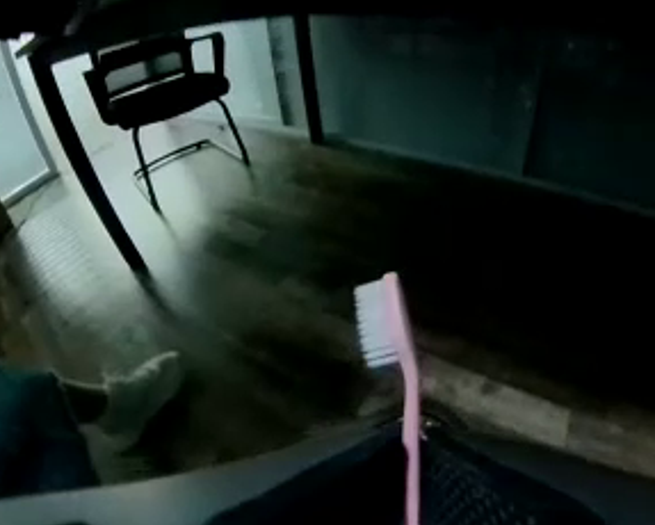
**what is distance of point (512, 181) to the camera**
~118.1 centimeters

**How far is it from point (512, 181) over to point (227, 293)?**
~108.5 centimeters

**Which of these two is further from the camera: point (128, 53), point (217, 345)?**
point (128, 53)

